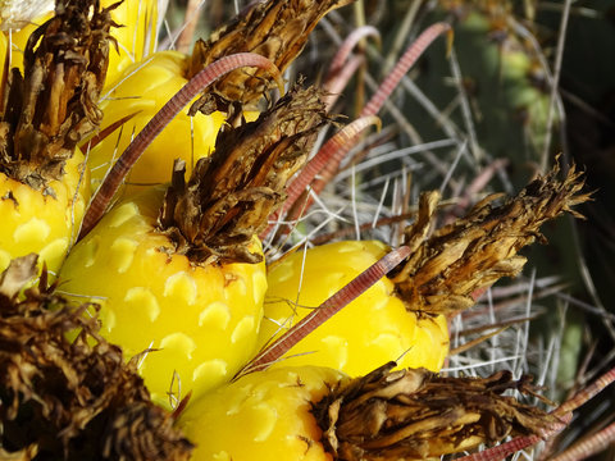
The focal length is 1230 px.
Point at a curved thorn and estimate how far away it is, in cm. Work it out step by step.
Position in the image: (163, 122)
Edge pixels: (78, 237), (253, 53)
Size in pixels = sqrt((253 - 78)**2 + (237 - 53)**2) = 254 px
Physical size ~ 4.2 cm
Distance from the camera = focal length * physical size / size in pixels = 1230 * 4.2 / 254 = 20.3 cm
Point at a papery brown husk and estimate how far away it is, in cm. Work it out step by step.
Position in the image: (478, 242)
Edge pixels: (399, 293), (581, 178)
Size in pixels = sqrt((581 - 399)**2 + (293 - 178)**2) = 215 px
Physical size ~ 3.9 cm
Distance from the camera = focal length * physical size / size in pixels = 1230 * 3.9 / 215 = 22.3 cm
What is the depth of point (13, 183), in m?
0.194
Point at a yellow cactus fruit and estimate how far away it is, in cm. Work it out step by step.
Position in the image: (196, 255)
Edge pixels: (132, 355), (296, 91)
Size in pixels = sqrt((296 - 132)**2 + (355 - 91)**2) = 311 px
Physical size ~ 5.0 cm
Distance from the camera = focal length * physical size / size in pixels = 1230 * 5.0 / 311 = 19.8 cm
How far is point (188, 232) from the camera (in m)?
0.197
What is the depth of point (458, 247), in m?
0.220
